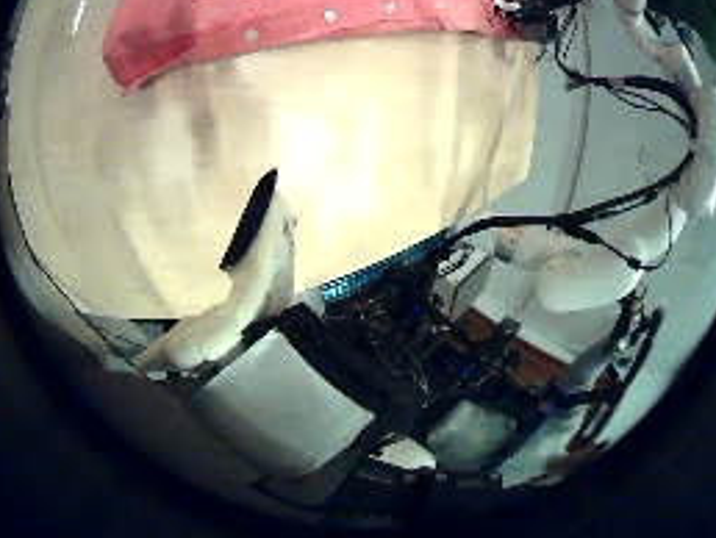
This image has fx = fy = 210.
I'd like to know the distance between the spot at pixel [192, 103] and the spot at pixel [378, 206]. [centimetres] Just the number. 24.1
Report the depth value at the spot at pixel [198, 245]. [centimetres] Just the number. 19.8
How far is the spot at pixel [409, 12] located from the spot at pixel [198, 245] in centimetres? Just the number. 34.9
